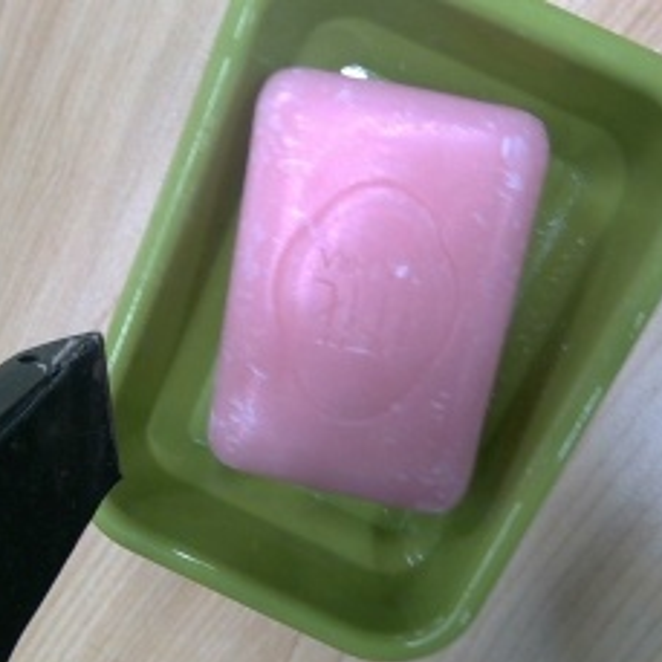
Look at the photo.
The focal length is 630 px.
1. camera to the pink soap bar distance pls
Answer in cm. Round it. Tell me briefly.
The pink soap bar has a depth from the camera of 11 centimetres.
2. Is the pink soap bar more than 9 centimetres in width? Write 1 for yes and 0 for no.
0
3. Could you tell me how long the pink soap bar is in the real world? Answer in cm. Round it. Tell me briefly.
The true length of the pink soap bar, not its pixel size, is 7 centimetres.
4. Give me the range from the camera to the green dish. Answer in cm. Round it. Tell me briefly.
From the viewpoint of this photo, the green dish is 15 centimetres away.
